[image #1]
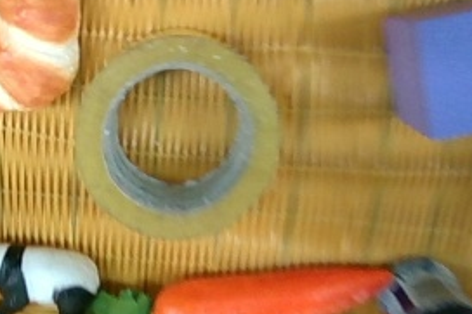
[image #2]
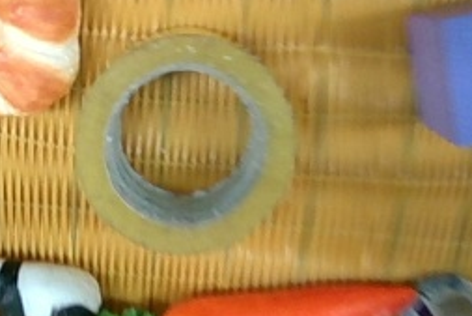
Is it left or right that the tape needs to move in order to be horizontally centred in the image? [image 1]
right
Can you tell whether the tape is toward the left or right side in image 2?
left
